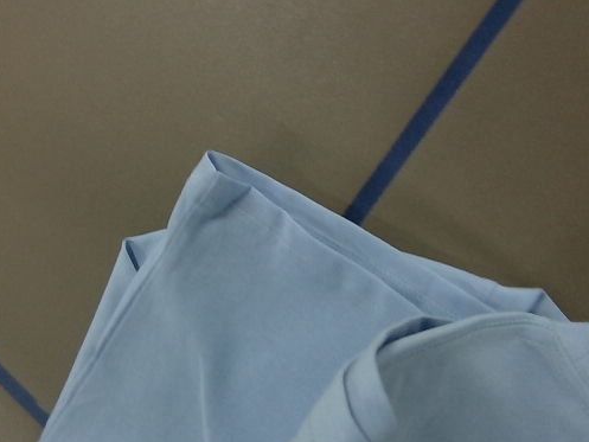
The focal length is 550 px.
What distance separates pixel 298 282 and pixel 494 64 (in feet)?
0.46

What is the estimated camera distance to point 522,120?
0.26m

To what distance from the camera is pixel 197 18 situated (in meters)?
0.30

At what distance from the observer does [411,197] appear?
0.27m

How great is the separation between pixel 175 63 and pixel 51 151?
93 millimetres

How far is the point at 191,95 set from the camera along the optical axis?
0.987 feet

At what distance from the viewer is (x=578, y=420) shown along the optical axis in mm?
227

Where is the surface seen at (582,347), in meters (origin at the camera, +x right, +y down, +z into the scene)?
(0.116, 0.051, 0.223)

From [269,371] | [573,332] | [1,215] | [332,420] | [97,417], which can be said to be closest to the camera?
[332,420]

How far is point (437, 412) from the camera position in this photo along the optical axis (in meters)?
0.23

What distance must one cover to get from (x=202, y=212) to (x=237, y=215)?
0.02m

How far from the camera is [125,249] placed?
30.4 cm

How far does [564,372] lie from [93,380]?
0.789 ft

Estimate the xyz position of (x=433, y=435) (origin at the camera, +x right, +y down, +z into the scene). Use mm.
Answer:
(58, 90, 230)

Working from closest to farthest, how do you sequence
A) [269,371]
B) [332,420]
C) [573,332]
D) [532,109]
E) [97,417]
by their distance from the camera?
[332,420], [573,332], [532,109], [269,371], [97,417]

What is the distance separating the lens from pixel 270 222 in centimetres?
28.3

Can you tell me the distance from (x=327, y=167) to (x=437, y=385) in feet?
0.38

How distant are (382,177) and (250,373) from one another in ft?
0.40

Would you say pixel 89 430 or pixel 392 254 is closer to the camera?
pixel 392 254

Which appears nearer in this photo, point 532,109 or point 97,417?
point 532,109

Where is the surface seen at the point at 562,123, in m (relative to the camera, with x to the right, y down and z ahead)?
(0.121, -0.044, 0.251)

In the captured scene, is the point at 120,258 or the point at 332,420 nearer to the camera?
the point at 332,420

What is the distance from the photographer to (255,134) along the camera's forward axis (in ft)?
0.95
